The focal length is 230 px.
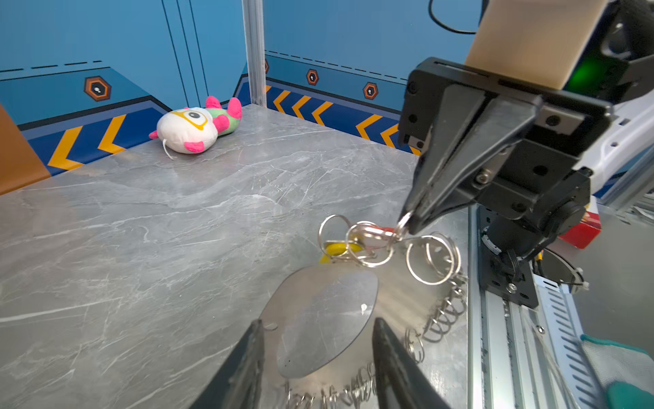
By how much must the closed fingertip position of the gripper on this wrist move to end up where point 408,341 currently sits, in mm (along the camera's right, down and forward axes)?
(48, 18, 26)

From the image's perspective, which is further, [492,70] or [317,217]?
[317,217]

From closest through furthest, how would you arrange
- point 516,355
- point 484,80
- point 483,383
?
point 484,80
point 483,383
point 516,355

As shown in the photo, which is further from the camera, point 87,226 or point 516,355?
point 87,226

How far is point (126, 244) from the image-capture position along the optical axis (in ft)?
1.07

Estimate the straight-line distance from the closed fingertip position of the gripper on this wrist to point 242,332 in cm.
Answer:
20.2

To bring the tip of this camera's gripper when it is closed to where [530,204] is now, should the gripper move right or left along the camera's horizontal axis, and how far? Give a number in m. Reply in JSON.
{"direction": "right", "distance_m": 0.130}

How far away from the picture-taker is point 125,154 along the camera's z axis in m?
0.50

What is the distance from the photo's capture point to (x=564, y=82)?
0.395ft

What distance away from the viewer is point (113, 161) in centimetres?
47.4

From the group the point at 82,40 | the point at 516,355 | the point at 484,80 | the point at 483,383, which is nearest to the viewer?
the point at 484,80

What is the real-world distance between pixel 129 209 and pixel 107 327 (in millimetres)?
194

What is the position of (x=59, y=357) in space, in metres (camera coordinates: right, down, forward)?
(-0.253, 0.144, 0.223)

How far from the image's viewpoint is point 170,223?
364 mm

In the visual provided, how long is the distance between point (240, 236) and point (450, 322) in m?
0.31

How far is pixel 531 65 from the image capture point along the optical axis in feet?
0.41

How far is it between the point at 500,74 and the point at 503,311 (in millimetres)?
304

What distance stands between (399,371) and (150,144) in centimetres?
64.9

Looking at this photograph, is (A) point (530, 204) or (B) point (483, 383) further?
(B) point (483, 383)

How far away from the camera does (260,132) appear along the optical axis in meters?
0.63

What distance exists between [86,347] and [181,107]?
571 millimetres

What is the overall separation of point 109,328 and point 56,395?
0.06 metres

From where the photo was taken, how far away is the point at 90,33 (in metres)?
0.43

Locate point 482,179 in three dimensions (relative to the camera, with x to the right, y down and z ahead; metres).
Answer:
(0.101, -0.012, 0.141)

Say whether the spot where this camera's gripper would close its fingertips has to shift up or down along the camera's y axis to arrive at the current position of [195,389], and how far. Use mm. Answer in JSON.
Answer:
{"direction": "down", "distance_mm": 115}

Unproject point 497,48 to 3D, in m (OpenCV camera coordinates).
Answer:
(0.102, -0.081, 0.130)

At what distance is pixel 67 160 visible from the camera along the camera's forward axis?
1.519ft
